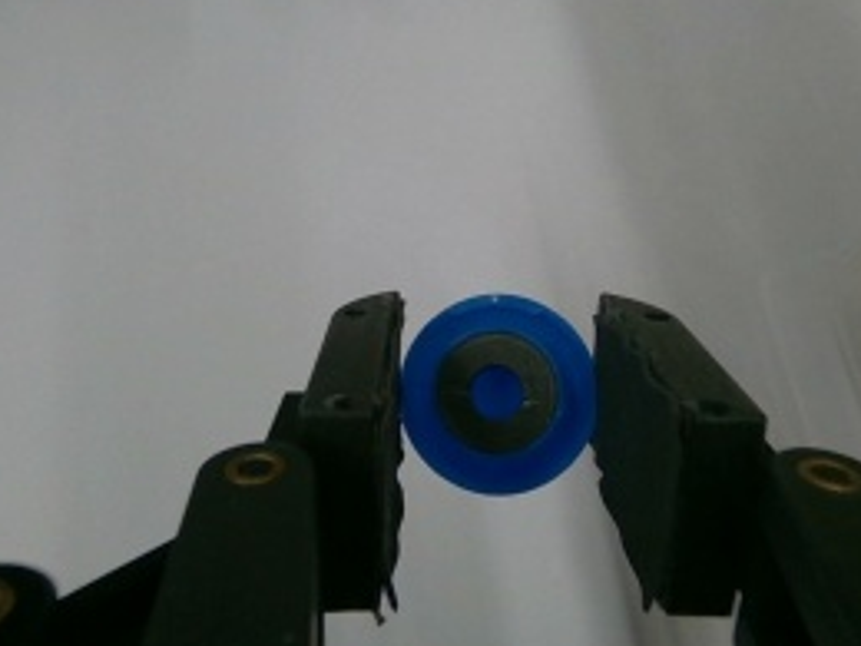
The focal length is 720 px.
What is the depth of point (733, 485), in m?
0.070
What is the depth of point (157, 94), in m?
0.223
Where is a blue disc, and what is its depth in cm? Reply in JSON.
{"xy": [471, 389], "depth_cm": 8.7}
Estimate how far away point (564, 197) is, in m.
0.194
